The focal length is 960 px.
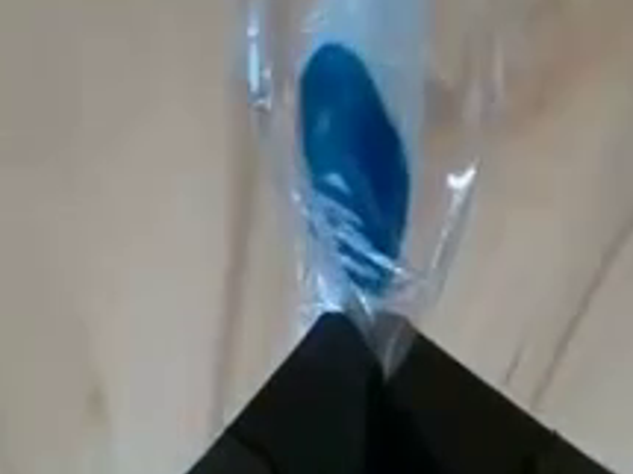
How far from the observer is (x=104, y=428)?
208 mm

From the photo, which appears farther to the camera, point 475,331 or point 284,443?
point 475,331

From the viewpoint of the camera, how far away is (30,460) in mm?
215

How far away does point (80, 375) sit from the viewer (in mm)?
193

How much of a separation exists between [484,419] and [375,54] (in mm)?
74

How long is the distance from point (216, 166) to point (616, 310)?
0.280ft

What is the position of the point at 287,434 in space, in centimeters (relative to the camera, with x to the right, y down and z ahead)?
(-0.2, 1.5, 7.5)

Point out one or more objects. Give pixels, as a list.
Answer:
- clear-plastic packet [342, 98]

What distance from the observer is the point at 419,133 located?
0.496 feet

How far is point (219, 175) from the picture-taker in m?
0.157

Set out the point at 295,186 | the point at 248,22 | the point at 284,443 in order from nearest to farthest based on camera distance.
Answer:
the point at 284,443 < the point at 248,22 < the point at 295,186

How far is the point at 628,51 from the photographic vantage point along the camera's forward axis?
14.4cm

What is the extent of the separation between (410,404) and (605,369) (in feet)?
0.430

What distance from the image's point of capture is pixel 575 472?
0.070 metres

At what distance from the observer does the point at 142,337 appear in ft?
0.610

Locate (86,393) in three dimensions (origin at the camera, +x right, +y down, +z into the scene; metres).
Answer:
(-0.048, 0.032, 0.198)
